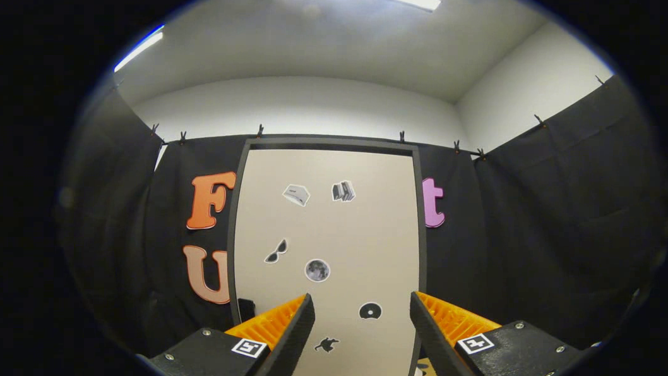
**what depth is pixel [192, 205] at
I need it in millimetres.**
Pixel [192, 205] sits 817 mm from the camera.

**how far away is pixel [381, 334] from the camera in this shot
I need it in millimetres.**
Measured from the camera, pixel [381, 334] is 294 mm away.

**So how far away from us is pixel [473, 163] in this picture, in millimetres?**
In camera coordinates, pixel [473, 163] has a depth of 1082 mm.

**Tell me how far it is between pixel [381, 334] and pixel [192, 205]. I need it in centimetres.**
The real-world distance between pixel [381, 334] and pixel [192, 205] is approximately 95.8 cm.

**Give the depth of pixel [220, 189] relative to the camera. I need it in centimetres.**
The camera is separated from pixel [220, 189] by 85.7 cm.

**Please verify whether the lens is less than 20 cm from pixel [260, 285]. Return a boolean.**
false

